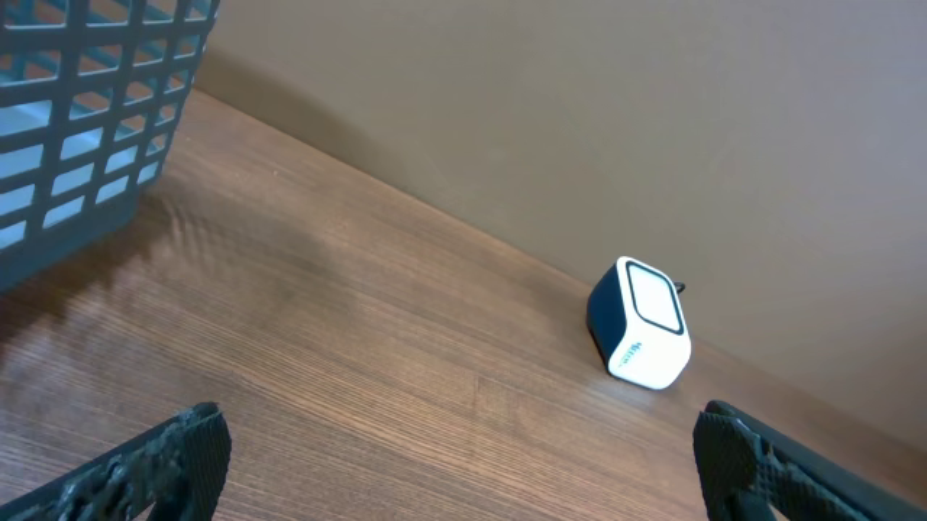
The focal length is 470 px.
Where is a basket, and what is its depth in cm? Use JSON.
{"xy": [87, 116], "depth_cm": 22.2}
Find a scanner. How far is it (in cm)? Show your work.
Location: (638, 322)
Endpoints: (588, 301), (690, 349)
Apparent size = √((690 − 588)² + (349 − 301)²) = 113 px
True size ≈ 11.9 cm
Depth = focal length × true size / apparent size = 470 × 11.9 / 113 = 49.5 cm
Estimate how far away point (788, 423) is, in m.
0.606
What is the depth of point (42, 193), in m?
0.225
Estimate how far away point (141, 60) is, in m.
0.263
